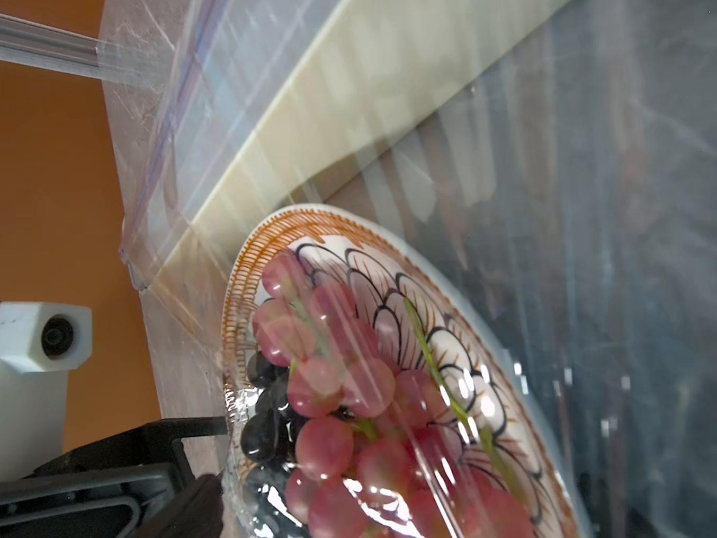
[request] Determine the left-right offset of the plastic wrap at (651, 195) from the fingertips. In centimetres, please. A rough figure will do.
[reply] 6 right
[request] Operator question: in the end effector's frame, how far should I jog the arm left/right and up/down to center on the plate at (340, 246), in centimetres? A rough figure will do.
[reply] 2 left, 4 up
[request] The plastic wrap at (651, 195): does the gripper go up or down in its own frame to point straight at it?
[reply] up
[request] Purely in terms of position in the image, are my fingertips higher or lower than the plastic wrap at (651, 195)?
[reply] Lower
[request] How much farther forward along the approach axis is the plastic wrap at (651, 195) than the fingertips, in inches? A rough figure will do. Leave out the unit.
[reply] 1
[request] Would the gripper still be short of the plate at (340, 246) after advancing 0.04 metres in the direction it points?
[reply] Yes
